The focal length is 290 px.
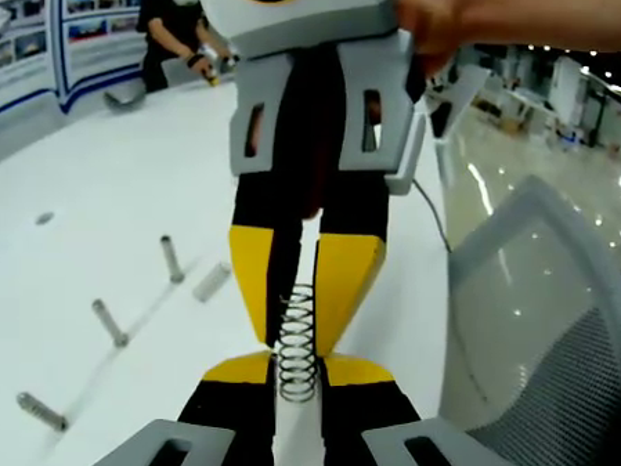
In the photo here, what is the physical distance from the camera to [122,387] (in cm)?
18.7

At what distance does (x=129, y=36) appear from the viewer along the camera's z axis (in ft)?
5.523

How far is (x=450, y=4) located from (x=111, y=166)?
2.026ft

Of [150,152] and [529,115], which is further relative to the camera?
[529,115]

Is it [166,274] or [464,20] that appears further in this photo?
[166,274]

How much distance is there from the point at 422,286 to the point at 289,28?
0.981 feet

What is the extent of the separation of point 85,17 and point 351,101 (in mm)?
2471

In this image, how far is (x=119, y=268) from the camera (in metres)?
0.291

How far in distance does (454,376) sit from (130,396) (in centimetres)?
29.9

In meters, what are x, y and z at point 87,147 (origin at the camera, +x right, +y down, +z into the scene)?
(-0.571, -0.215, 0.573)

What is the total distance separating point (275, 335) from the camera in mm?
110

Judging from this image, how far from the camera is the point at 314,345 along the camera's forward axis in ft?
0.337

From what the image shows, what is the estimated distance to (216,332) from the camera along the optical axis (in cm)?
25.1

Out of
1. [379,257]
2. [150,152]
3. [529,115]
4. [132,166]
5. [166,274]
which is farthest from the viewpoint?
[529,115]

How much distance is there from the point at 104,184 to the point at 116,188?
1.67 inches

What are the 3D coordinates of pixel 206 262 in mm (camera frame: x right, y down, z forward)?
(-118, 34, 321)

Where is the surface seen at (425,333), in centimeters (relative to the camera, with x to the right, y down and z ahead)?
(11.6, 10.2, 26.7)

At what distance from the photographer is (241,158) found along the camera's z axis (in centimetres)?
11.7

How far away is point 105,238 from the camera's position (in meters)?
0.328

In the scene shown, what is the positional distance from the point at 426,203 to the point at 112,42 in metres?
2.521

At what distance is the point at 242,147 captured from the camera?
117 millimetres

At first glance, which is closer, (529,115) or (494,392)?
(494,392)

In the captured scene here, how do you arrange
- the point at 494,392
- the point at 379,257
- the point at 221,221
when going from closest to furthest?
the point at 379,257 < the point at 494,392 < the point at 221,221
